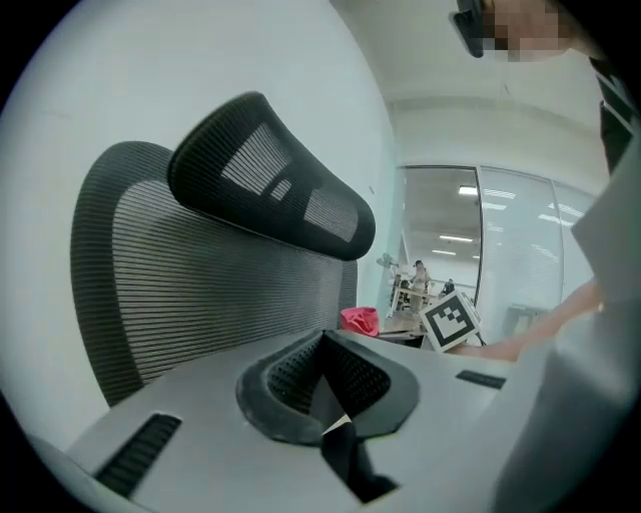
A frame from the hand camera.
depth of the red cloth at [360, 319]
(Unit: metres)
Estimated at 0.252 m.

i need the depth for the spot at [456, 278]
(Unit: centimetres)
Depth: 529.7 cm.

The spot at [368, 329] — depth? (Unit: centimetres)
Approximately 24.5 cm.

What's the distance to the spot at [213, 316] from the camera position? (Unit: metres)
About 0.150 m from the camera.

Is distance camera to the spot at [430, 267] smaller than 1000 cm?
yes

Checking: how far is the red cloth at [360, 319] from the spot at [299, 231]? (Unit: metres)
That's roughly 0.183 m.

